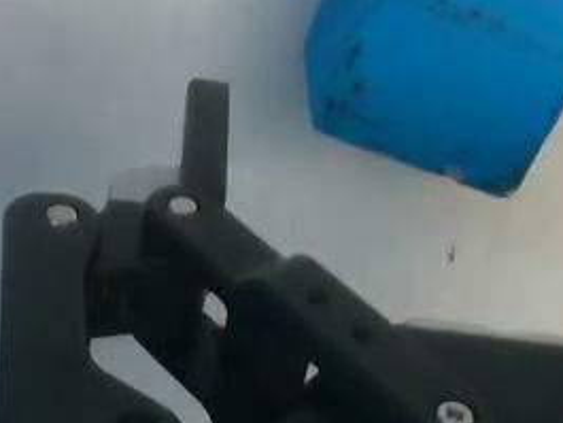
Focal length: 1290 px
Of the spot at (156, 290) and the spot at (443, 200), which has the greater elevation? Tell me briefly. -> It's the spot at (156, 290).
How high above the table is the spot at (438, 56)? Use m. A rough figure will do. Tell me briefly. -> It's 0.05 m up.
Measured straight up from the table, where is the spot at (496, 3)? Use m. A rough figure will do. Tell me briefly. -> It's 0.05 m up.
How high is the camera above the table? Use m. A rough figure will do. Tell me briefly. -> It's 0.30 m up.
